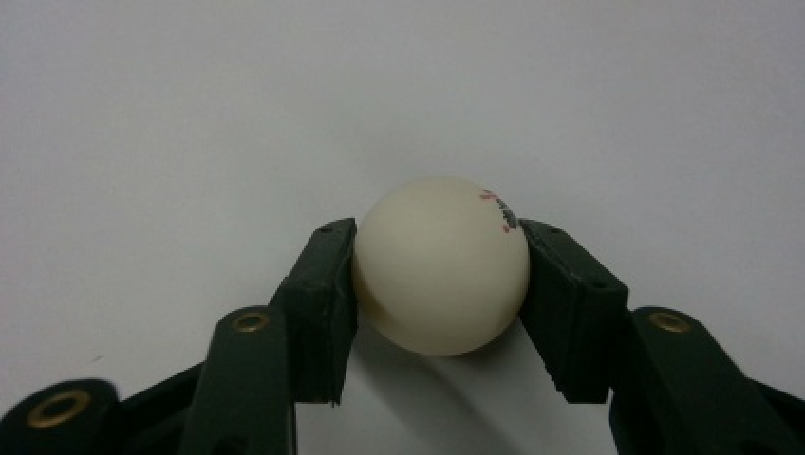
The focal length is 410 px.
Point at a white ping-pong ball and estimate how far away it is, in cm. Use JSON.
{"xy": [439, 254], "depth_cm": 6.9}
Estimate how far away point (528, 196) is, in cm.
12.4
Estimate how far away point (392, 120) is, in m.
0.133
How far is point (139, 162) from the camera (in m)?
0.123
